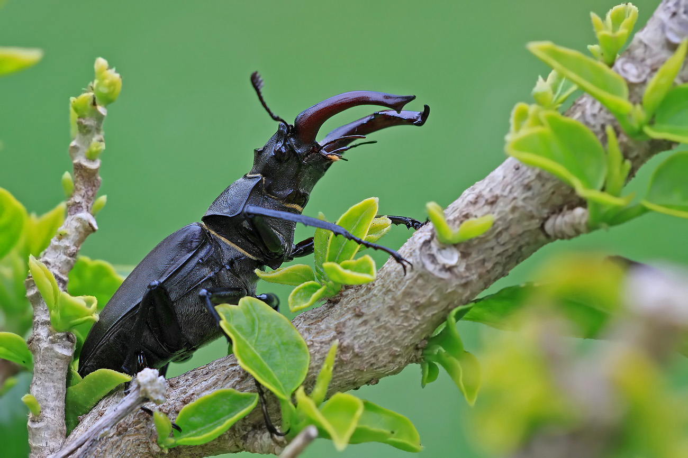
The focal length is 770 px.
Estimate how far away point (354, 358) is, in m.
0.09
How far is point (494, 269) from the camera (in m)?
0.08
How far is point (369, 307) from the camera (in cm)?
8.5
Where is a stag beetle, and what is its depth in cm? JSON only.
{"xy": [233, 240], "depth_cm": 12.4}
